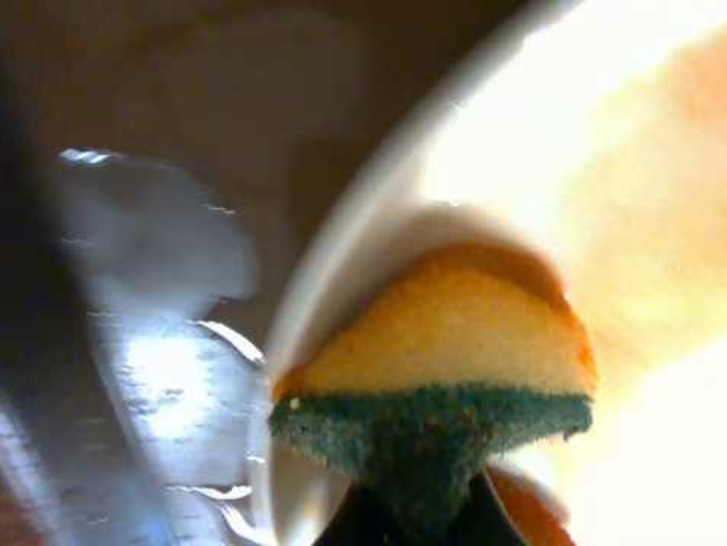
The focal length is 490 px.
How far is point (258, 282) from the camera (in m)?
0.09
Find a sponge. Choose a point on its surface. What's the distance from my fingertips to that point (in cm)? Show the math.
Where the fingertips would meet: pixel (422, 448), depth ≈ 9.5 cm
Sponge: pixel (453, 378), depth ≈ 7.0 cm
Forward = object depth - fingertip depth = 7.0 - 9.5 = -2.5 cm
Right of the fingertips ≈ 0.5 cm
Down from the fingertips ≈ -1.9 cm
Total distance = √(forward² + right² + down²) = √((-2.5)² + 0.5² + (-1.9)²) = 3.2 cm
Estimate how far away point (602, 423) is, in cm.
9.3
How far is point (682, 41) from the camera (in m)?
0.06
